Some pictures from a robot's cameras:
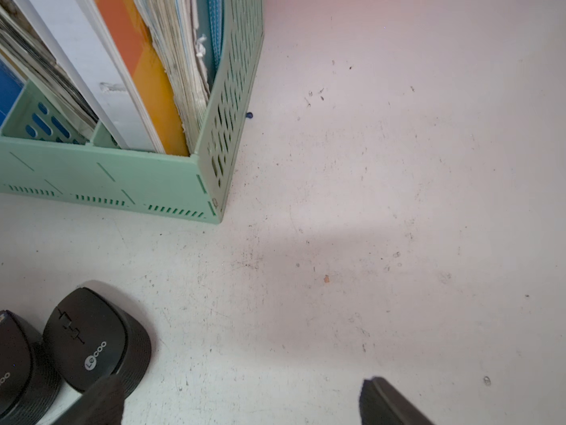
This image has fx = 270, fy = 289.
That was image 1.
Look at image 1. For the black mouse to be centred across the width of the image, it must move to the right.
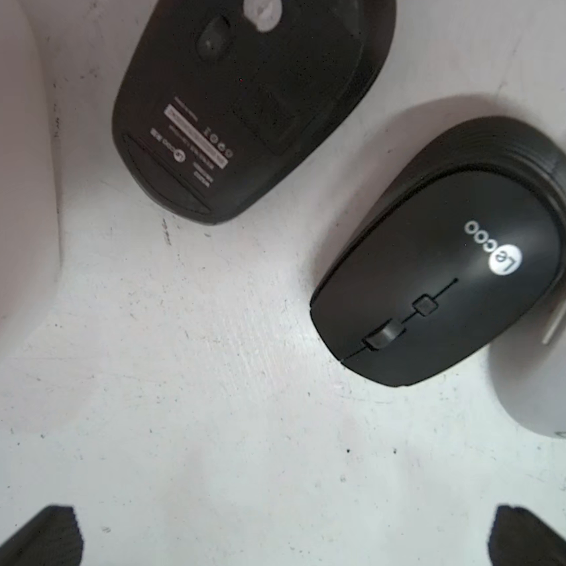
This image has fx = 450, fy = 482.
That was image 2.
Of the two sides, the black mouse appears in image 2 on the right.
